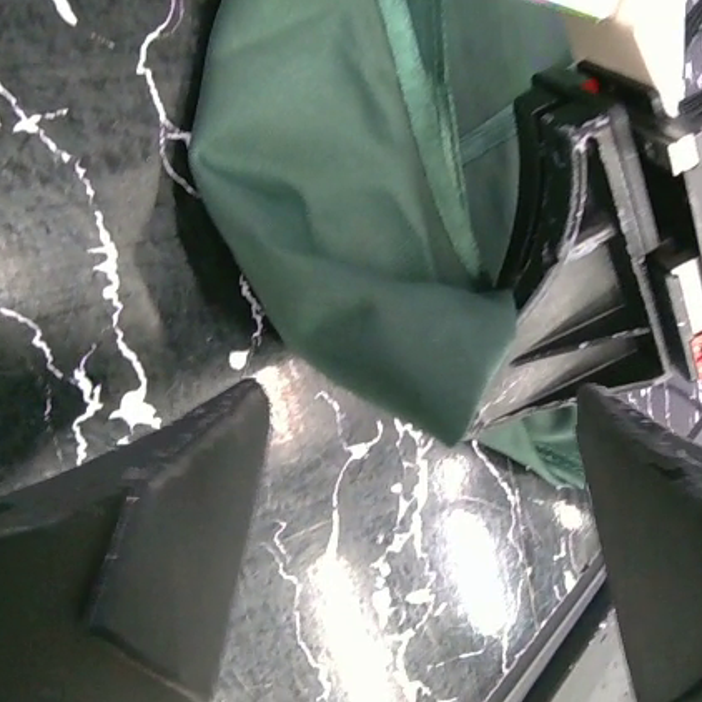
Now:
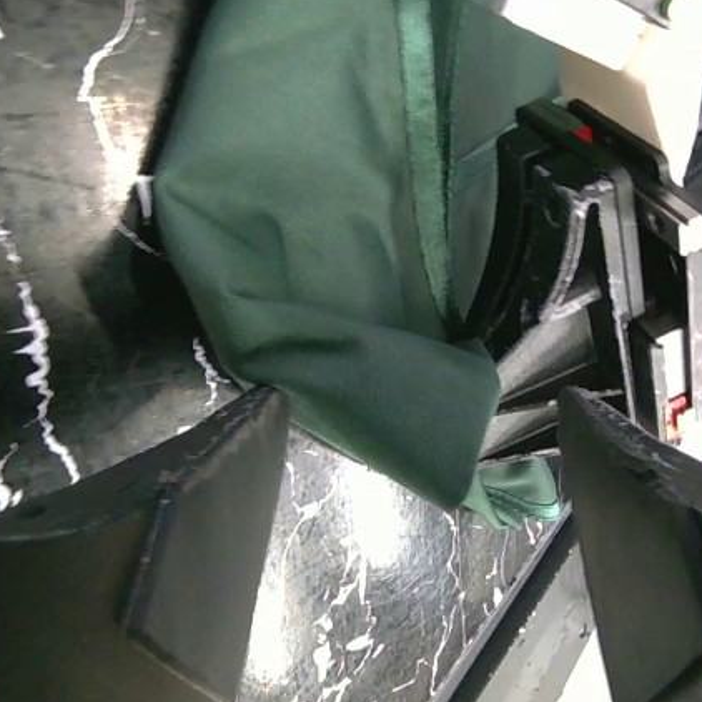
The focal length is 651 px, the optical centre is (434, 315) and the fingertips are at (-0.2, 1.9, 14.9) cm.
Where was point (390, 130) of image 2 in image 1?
[388, 103]
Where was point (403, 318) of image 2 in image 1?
[432, 275]
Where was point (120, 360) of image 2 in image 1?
[178, 284]
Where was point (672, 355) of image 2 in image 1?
[690, 285]
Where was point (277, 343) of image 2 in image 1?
[304, 293]
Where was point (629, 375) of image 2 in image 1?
[652, 311]
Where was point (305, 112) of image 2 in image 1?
[307, 91]
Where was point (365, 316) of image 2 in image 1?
[389, 272]
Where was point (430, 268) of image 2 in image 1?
[449, 229]
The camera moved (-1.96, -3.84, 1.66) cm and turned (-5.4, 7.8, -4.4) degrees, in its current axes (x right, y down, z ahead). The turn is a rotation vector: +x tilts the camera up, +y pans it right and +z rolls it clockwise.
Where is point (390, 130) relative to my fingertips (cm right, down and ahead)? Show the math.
Same point in image 1: (388, 103)
Lens distortion: small
With the camera's turn undone = (388, 103) rotated by (5.4, -7.8, 4.4) degrees = (314, 22)
Shift in y = 22 - 130 = -108 px
Pixels from centre = 22 - 315 = -293 px
Depth = (focal length * move down - pixels from centre * move ahead) / shift = (651 * (-3.84) - (-293) * 1.66) / (-108) = (-2499.84 - (-486.38)) / (-108) = -2013.46 / (-108) = 18.6 cm
Right of the camera = (x - centre x) * depth / focal length = (390 - 434) * 18.6 / 651 = -1.3 cm
Down from the camera = (y - centre y) * depth / focal length = (130 - 315) * 18.6 / 651 = -5.3 cm
From the fingertips = (right, down, depth) - fingertips = (-1.3, -5.3, 18.6) - (-0.2, 1.9, 14.9) = (-1.1, -7.2, 3.7) cm
Between the fingers? no
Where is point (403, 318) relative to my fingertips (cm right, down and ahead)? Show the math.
Same point in image 1: (432, 275)
Lens distortion: small
With the camera's turn undone = (432, 275) rotated by (5.4, -7.8, 4.4) degrees = (348, 209)
Shift in y = 209 - 318 = -109 px
Pixels from centre = 209 - 315 = -106 px
Depth = (focal length * move down - pixels from centre * move ahead) / shift = (651 * (-3.84) - (-106) * 1.66) / (-109) = (-2499.84 - (-175.96)) / (-109) = -2323.88 / (-109) = 21.3 cm
Right of the camera = (x - centre x) * depth / focal length = (403 - 434) * 21.3 / 651 = -1.0 cm
Down from the camera = (y - centre y) * depth / focal length = (318 - 315) * 21.3 / 651 = 0.1 cm
From the fingertips = (right, down, depth) - fingertips = (-1.0, 0.1, 21.3) - (-0.2, 1.9, 14.9) = (-0.8, -1.8, 6.4) cm
Between the fingers? no
